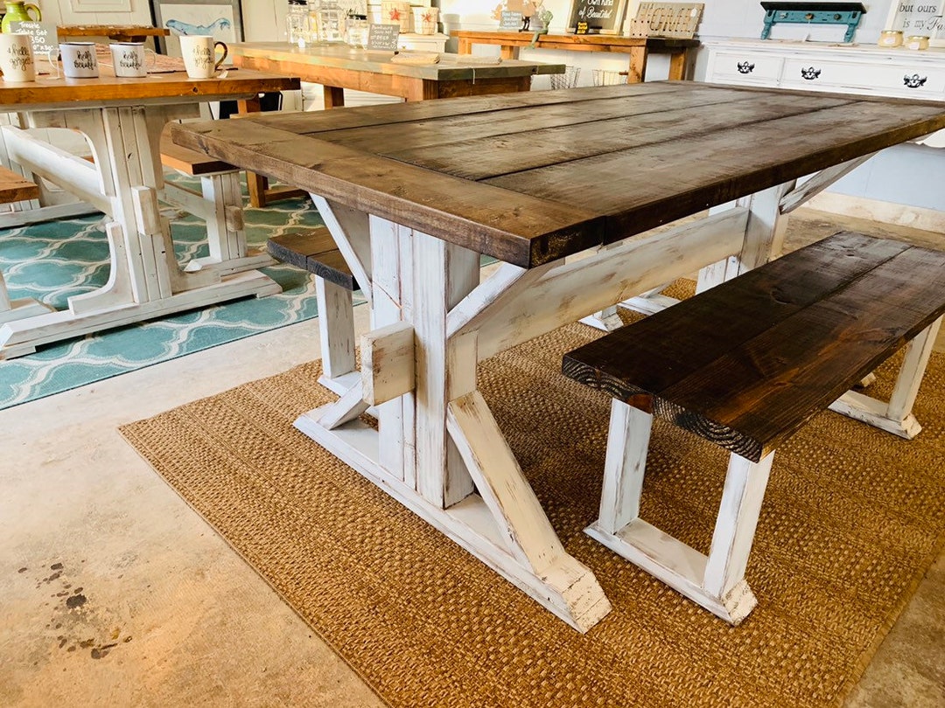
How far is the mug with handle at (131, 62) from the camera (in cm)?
217.2
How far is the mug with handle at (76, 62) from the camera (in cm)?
203.5
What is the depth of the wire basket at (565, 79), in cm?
483.2
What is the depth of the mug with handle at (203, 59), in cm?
220.1
